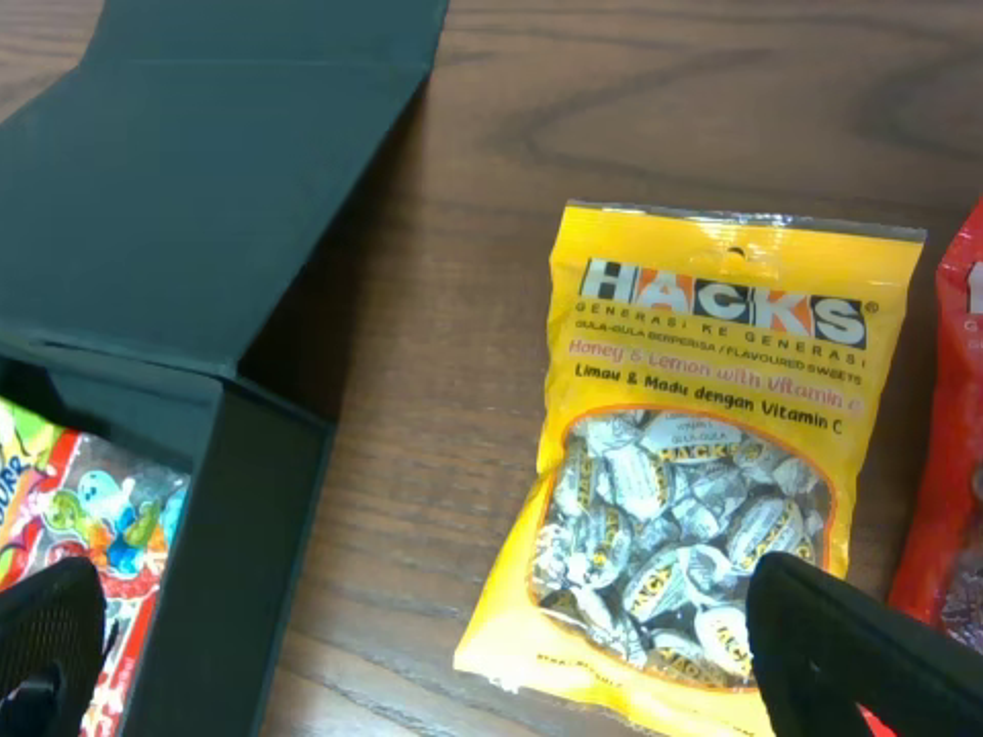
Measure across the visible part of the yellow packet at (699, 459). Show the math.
Real span ≈ 9.2 cm
Edges: (545, 422), (855, 497)
Span in pixels = √((855 - 545)² + (497 - 422)²) = 319 px
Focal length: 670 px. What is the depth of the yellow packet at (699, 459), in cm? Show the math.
Distance = focal length × real span / span in pixels = 670 × 9.2 / 319 = 19.3 cm
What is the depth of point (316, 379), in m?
0.274
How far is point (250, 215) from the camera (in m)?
0.241
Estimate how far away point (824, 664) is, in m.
0.079
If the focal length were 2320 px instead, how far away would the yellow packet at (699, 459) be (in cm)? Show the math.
Distance = focal length × real span / span in pixels = 2320 × 9.2 / 319 = 66.9 cm
